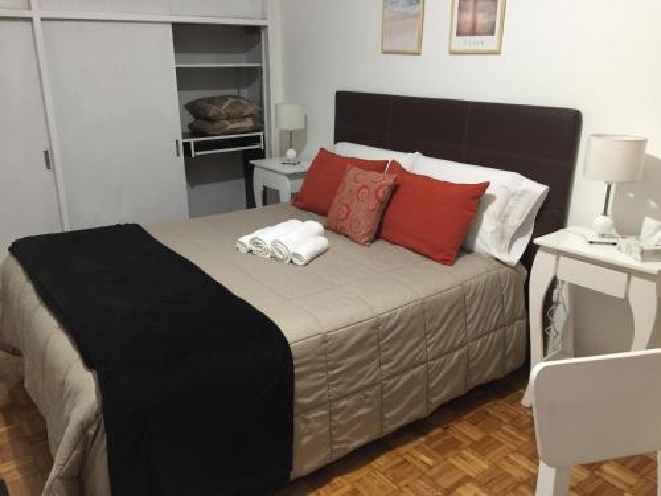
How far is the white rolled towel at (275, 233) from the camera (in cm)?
252.5
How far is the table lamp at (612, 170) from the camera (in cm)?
209.6
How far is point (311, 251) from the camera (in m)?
2.459
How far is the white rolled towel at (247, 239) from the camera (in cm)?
256.6
